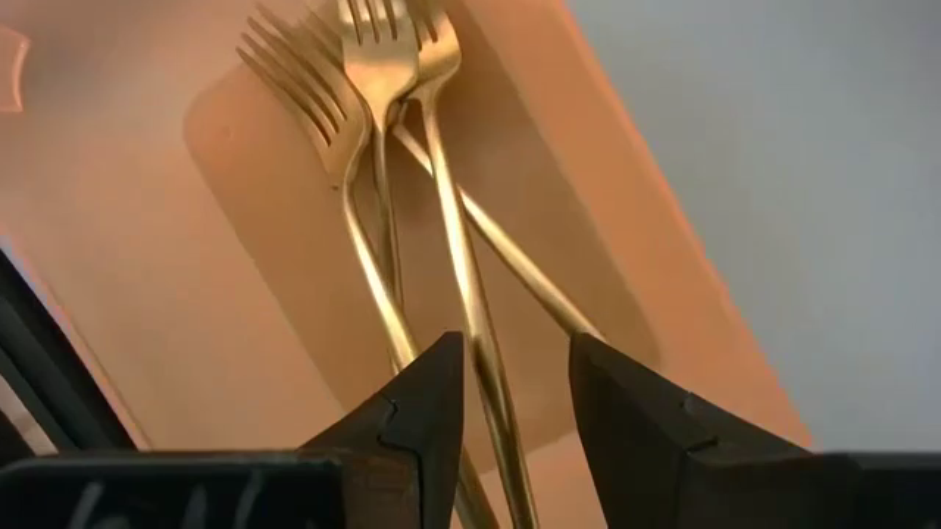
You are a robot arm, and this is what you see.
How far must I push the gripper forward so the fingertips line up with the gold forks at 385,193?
It's 5 cm.
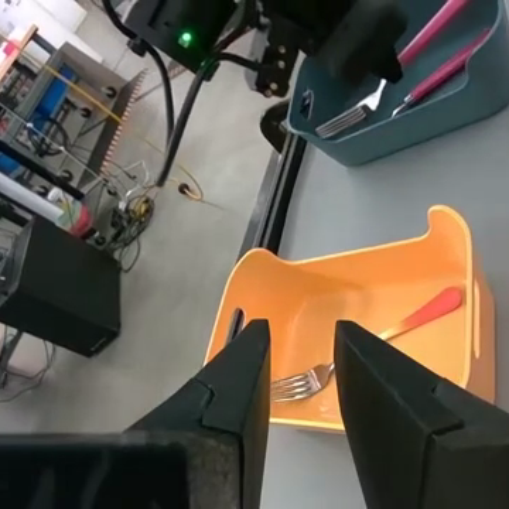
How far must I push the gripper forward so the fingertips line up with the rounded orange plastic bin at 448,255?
It's 20 cm.
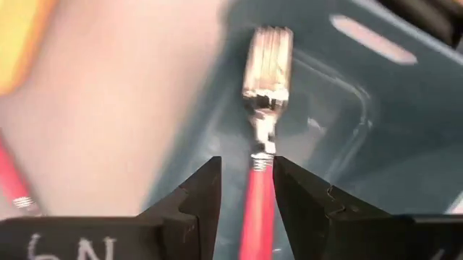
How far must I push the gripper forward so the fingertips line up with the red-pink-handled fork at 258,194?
It's 6 cm.
